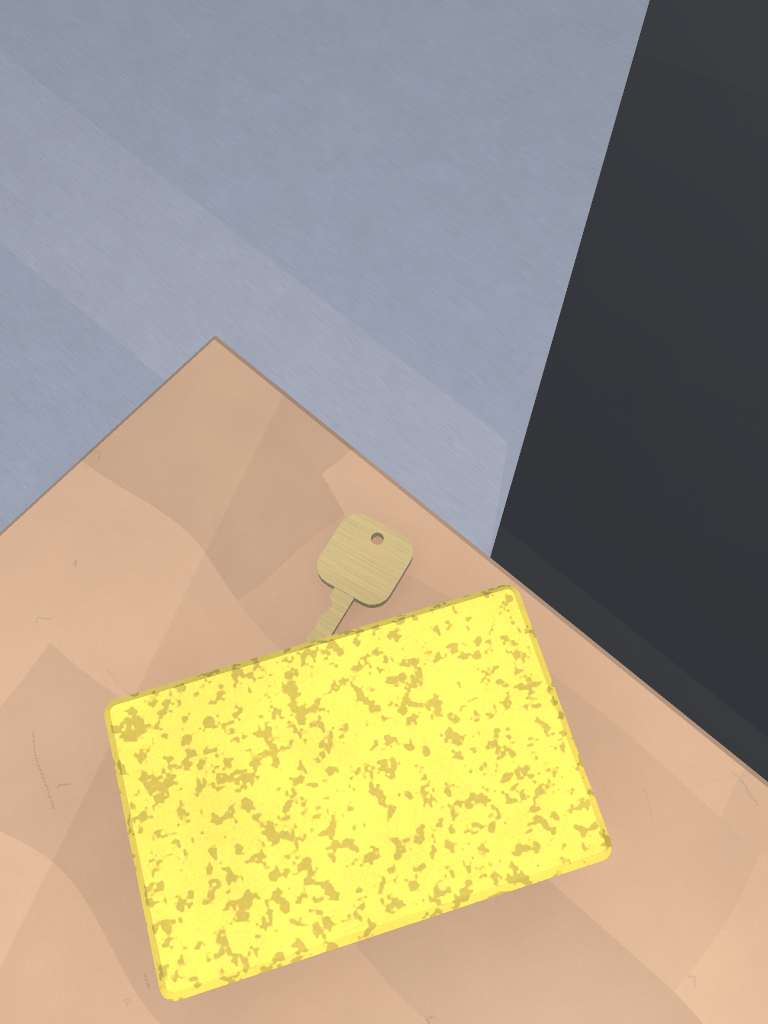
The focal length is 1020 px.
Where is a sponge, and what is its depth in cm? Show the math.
Location: (348, 789)
Edges: (132, 854), (563, 714)
Span in pixels = sqrt((563 - 132)^2 + (854 - 714)^2) = 453 px
Actual span ≈ 11.3 cm
Depth = focal length * actual span / span in pixels = 1020 * 11.3 / 453 = 25.4 cm
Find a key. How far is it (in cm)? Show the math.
Location: (360, 569)
Edges: (317, 567), (380, 605)
Span in pixels = sqrt((380 - 317)^2 + (605 - 567)^2) = 74 px
Actual span ≈ 2.3 cm
Depth = focal length * actual span / span in pixels = 1020 * 2.3 / 74 = 31.7 cm
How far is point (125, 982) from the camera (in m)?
0.271
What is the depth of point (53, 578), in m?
0.313
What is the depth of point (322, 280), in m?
1.426
